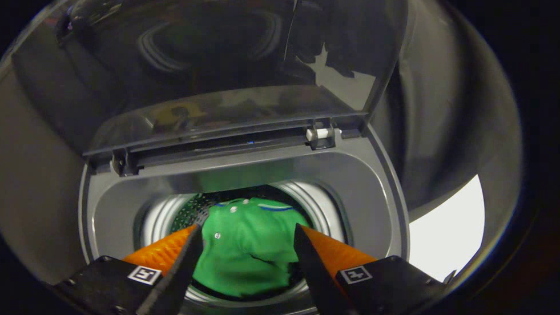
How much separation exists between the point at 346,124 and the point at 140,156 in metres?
0.273

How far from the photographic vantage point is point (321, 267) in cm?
8.5

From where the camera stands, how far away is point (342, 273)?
7.1cm

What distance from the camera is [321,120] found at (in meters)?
0.212

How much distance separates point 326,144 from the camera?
0.213 metres

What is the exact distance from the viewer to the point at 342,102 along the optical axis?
0.195 m

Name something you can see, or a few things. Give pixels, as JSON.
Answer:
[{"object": "green shirt", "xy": [247, 251]}, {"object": "washing machine", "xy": [384, 211]}]

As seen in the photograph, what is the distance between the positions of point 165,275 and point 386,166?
251 millimetres

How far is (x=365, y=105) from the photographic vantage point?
0.205m

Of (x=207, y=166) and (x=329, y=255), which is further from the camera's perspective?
(x=207, y=166)

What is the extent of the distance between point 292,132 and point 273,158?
0.177ft

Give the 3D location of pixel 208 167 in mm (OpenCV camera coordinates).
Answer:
(-73, 12, 177)

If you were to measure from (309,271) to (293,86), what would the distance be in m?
0.178

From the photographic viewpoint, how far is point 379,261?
0.076 meters

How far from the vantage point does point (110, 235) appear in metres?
0.132

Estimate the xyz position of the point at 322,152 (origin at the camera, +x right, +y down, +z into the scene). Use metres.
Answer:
(0.048, -0.007, 0.200)

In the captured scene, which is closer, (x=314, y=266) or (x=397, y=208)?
(x=314, y=266)

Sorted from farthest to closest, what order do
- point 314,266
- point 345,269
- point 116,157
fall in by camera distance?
1. point 116,157
2. point 314,266
3. point 345,269
